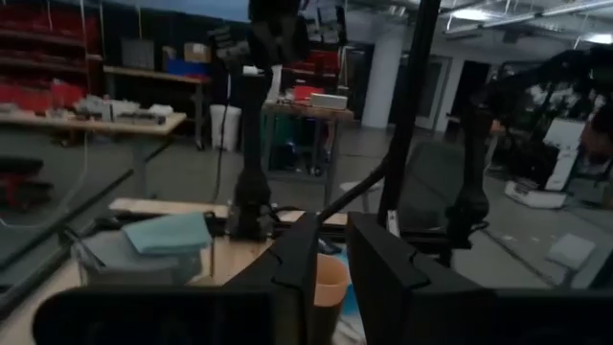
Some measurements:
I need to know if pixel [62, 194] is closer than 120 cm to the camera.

No.

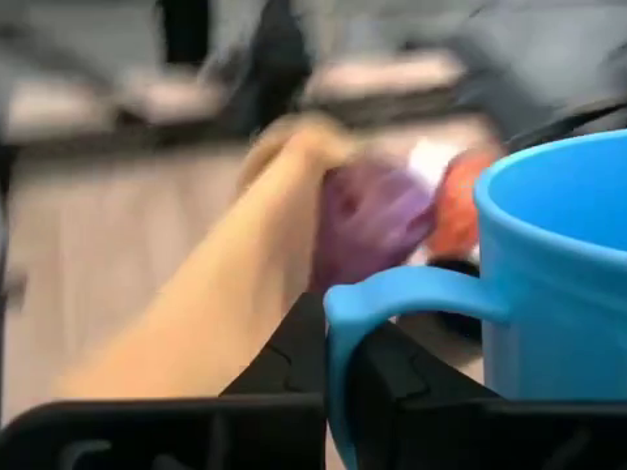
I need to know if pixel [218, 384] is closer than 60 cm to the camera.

Yes.

